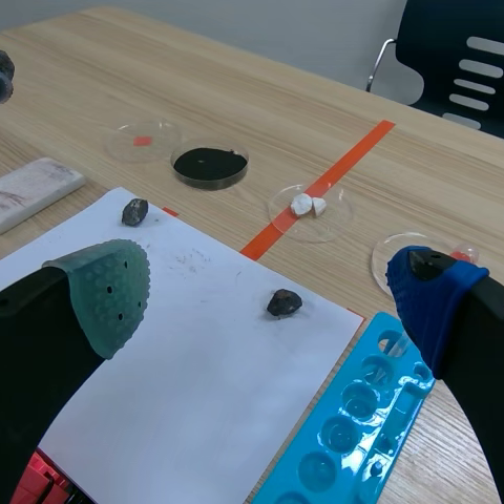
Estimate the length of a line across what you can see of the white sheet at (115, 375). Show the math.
Actual span ≈ 21.8 cm
Opposite edges: (58, 465), (206, 235)
Span in the image = sqrt((206 - 58)^2 + (465 - 235)^2) = 274 px
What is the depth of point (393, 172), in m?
0.50
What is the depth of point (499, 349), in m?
0.08
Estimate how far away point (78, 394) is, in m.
0.29
